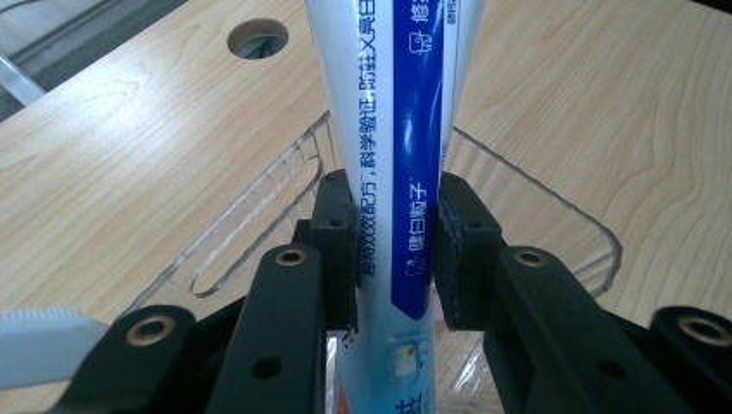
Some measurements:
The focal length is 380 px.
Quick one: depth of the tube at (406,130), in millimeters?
roughly 84 mm
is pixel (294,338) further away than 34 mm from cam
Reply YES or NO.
YES
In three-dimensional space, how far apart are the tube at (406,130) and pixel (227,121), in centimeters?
roughly 20.9 cm
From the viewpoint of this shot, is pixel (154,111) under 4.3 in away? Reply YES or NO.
NO
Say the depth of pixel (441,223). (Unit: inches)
roughly 3.5 in
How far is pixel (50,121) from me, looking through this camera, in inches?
roughly 10.3 in
